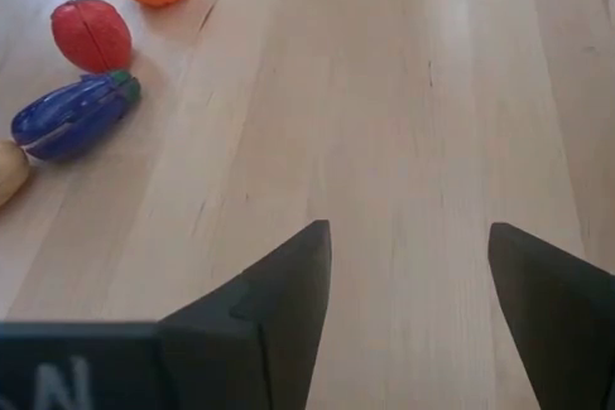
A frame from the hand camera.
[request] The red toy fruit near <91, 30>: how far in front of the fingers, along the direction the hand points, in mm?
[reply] 176 mm along the approach axis.
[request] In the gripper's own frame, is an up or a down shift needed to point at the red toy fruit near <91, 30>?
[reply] Move the gripper up.
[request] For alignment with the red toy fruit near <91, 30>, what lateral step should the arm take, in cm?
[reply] About 18.3 cm left.
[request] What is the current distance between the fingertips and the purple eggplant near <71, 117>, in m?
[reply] approx 0.220 m
